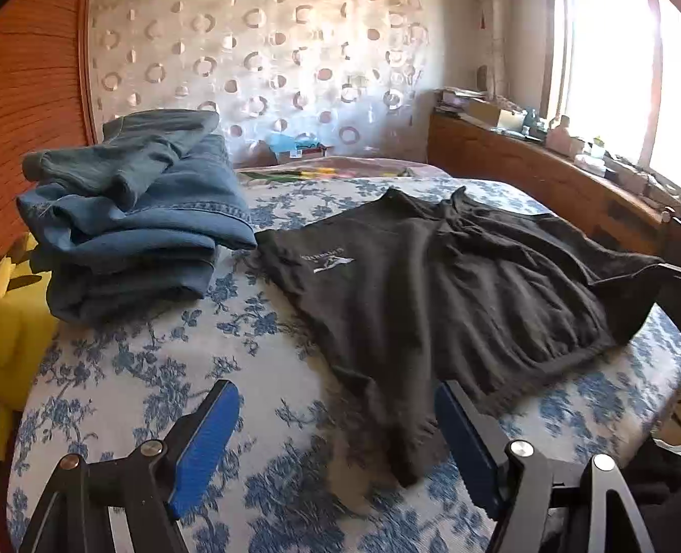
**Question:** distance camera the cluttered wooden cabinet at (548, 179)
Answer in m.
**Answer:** 1.265 metres

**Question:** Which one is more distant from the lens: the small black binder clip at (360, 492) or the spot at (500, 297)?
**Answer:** This photo doesn't show any small black binder clip.

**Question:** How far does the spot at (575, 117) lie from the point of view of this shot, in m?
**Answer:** 1.278 metres

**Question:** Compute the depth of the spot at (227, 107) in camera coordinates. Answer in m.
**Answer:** 1.703 metres

